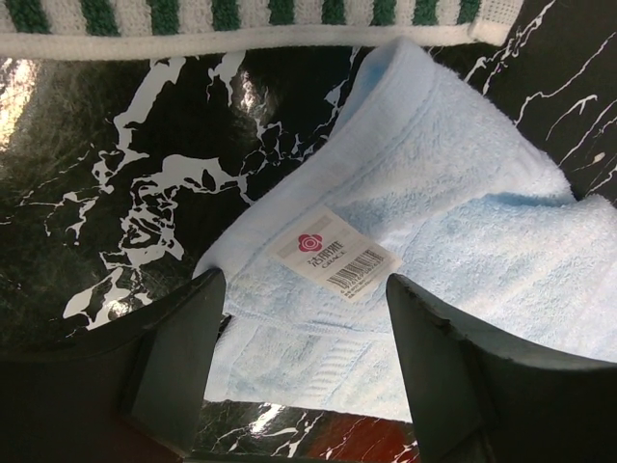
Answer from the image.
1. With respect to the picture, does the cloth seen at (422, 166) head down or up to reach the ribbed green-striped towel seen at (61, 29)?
up
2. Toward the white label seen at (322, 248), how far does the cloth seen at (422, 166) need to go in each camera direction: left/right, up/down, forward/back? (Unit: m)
left by 0.032 metres; down by 0.028 metres; forward by 0.022 metres
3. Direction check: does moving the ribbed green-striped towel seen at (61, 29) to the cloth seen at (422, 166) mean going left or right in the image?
right
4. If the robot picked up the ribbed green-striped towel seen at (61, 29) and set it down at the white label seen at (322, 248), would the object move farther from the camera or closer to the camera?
farther
